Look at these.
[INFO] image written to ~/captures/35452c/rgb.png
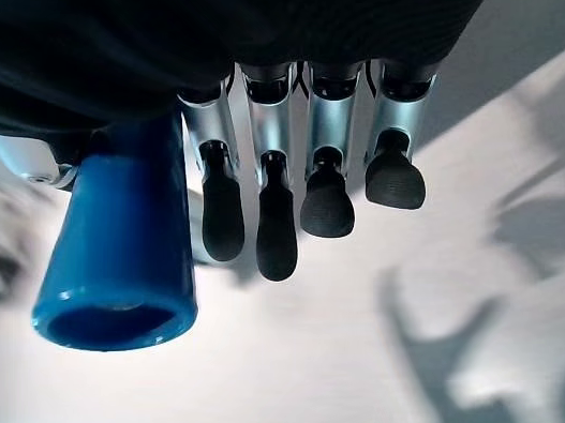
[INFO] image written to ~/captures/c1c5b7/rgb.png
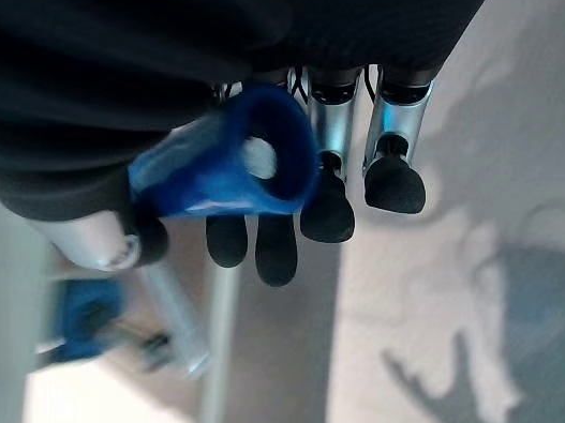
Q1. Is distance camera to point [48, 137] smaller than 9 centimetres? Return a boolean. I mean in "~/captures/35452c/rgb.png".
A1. true

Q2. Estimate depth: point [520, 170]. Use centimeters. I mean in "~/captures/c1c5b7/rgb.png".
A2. about 44.2 centimetres

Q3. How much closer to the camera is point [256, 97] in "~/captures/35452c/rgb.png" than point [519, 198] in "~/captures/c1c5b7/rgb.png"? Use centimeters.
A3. 30.6 centimetres

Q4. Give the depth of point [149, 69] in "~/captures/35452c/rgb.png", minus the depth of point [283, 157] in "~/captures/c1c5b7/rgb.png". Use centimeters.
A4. -3.2 centimetres

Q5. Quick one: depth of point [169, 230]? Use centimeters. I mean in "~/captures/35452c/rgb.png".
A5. about 6.9 centimetres

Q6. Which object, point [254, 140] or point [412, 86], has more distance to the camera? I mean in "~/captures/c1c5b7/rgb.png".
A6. point [412, 86]

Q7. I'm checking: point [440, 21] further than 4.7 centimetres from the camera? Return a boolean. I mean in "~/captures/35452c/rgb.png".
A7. true

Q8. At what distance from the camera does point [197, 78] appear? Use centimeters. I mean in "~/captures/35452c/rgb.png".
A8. about 5.6 centimetres

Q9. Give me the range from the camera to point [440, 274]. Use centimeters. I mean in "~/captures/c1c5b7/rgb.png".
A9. about 47.3 centimetres

